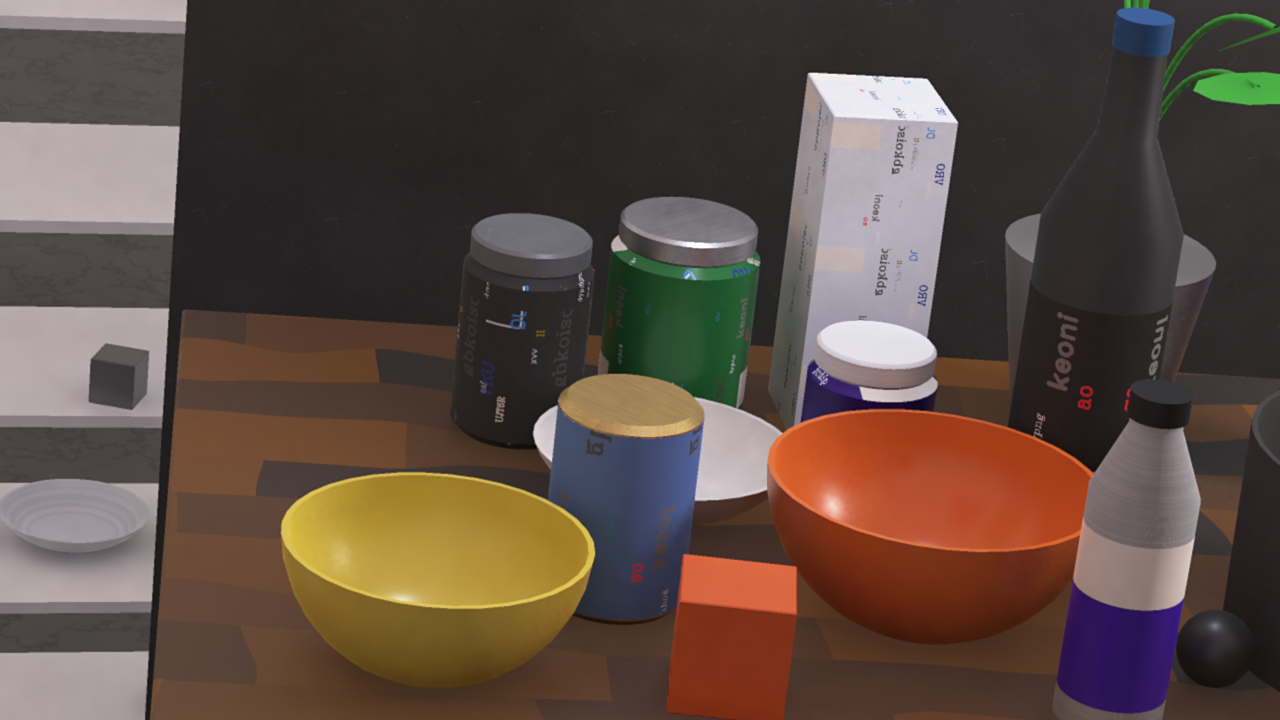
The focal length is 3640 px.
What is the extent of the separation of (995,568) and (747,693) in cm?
14.2

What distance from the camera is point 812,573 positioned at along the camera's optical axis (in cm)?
183.3

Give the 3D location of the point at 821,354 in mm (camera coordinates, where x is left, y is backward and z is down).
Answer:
(-98, -1971, -3)

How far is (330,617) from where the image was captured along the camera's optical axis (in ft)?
5.638

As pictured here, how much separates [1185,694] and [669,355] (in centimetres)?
37.4

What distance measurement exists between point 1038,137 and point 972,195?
5.8 centimetres

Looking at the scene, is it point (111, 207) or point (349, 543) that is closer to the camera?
point (349, 543)

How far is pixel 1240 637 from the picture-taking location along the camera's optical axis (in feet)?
5.993

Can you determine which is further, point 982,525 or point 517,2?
point 517,2

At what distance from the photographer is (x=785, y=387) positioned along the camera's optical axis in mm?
2102

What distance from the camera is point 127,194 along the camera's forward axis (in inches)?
122.63

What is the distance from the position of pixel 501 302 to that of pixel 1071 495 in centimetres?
33.1

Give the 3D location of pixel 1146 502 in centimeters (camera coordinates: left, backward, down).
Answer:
(-24.1, -173.5, 6.8)

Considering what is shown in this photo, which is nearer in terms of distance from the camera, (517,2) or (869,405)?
(869,405)

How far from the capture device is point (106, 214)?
3.065 meters

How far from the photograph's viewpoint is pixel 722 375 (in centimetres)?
205.9

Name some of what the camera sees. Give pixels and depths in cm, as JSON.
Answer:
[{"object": "jar", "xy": [520, 325], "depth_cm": 199.7}, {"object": "block", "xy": [732, 639], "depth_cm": 174.2}]

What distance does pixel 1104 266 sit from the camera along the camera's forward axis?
1.890 meters
